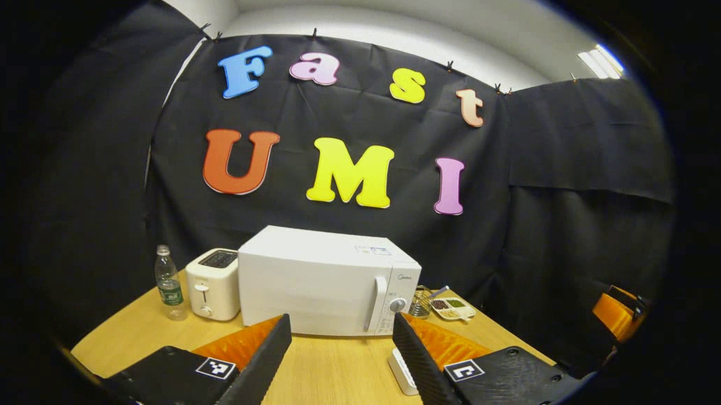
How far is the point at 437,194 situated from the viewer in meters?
0.937

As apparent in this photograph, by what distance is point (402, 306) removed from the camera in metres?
0.459

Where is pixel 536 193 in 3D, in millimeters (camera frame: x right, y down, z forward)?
(876, -75, 850)

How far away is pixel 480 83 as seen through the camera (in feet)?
3.387

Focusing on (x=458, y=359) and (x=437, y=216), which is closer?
(x=458, y=359)

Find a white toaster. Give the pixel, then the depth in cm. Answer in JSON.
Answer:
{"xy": [212, 292], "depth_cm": 38.3}

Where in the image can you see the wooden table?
(324, 396)

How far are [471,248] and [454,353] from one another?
1061 millimetres

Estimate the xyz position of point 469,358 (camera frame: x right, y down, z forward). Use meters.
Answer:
(0.056, 0.085, 0.074)

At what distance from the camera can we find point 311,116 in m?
0.836

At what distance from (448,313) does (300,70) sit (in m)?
1.246

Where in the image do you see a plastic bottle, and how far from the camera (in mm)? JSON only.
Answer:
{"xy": [168, 292], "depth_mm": 312}

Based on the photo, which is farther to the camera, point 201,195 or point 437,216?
point 437,216

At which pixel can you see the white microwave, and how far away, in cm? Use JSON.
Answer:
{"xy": [324, 282], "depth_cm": 41.8}

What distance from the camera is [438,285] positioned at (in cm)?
97.4

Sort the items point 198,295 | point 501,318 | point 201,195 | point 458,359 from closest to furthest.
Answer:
point 458,359 < point 198,295 < point 201,195 < point 501,318

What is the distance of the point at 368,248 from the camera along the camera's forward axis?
1.809 feet

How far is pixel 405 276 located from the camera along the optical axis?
45.4 cm

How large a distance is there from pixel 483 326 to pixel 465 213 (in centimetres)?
60.6

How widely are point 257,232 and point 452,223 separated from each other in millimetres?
846

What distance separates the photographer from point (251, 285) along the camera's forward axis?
385 mm
